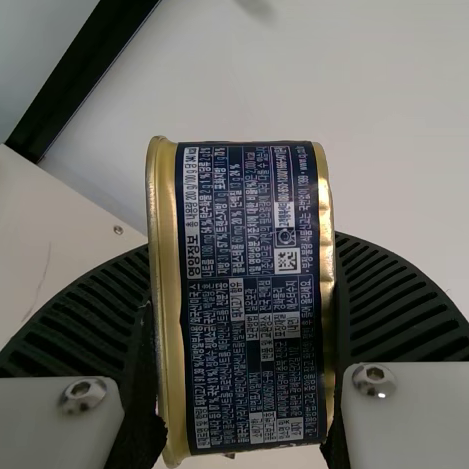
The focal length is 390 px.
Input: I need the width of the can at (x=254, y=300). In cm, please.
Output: 4.6
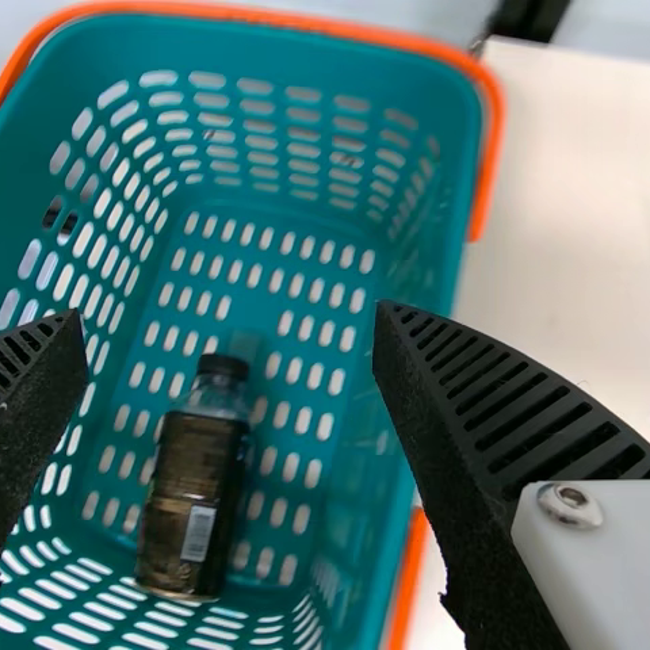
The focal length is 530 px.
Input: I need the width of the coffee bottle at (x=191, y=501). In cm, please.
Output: 6.0
